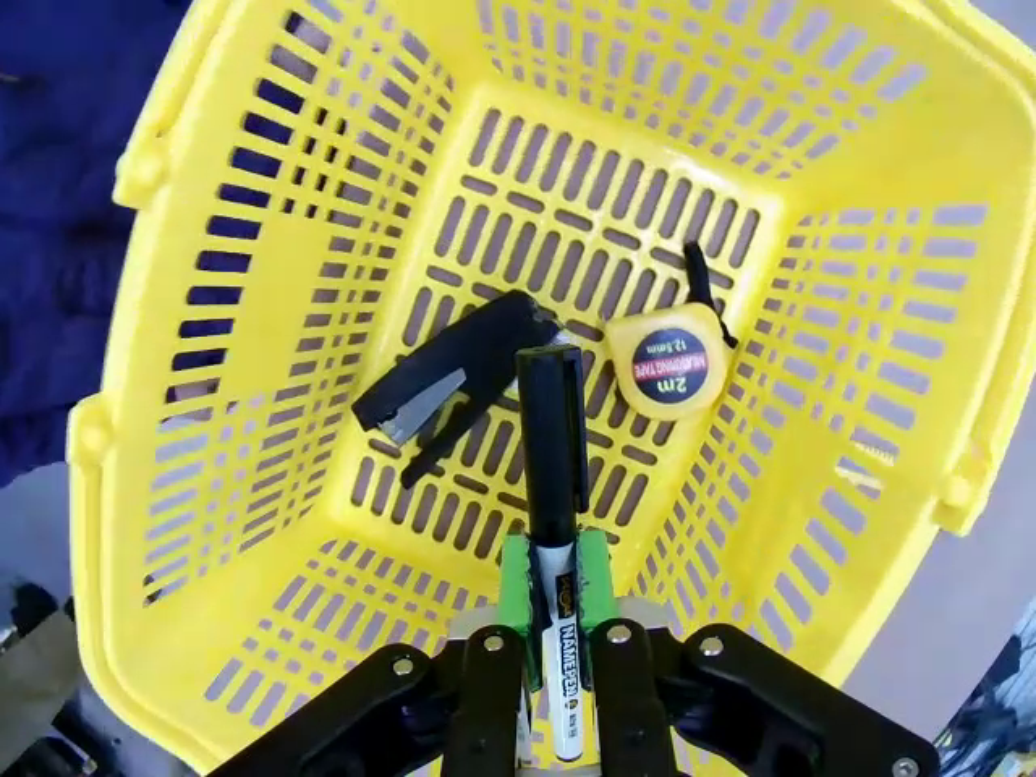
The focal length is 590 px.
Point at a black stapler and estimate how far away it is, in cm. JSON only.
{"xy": [470, 360], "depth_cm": 29.3}
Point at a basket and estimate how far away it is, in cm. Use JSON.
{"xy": [347, 170], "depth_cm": 22.4}
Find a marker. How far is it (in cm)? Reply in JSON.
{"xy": [547, 371], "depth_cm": 13.0}
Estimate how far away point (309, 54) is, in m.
0.167
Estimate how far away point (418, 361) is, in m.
0.297
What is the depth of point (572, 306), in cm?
31.1
